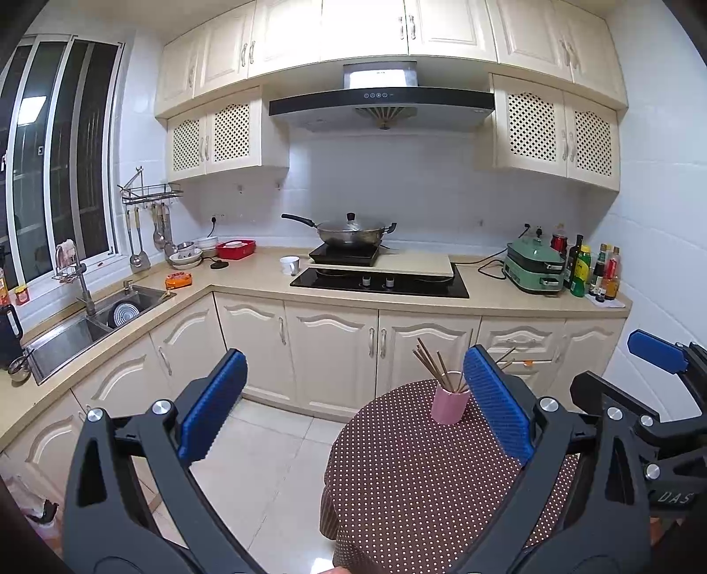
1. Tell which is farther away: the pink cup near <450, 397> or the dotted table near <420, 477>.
The pink cup
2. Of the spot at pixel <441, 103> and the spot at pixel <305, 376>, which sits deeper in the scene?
The spot at pixel <305, 376>
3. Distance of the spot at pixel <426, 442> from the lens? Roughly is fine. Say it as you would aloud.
Fifty centimetres
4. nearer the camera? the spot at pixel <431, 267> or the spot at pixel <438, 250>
The spot at pixel <431, 267>
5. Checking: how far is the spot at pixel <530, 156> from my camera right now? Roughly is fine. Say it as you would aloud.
Ninety-three centimetres
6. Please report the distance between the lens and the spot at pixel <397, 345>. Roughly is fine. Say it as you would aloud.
One hundred six centimetres
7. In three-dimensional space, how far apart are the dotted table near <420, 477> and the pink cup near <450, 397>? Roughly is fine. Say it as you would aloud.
Eighteen centimetres
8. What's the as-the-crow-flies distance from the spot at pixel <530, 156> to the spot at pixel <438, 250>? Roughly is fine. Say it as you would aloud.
Seventy-two centimetres
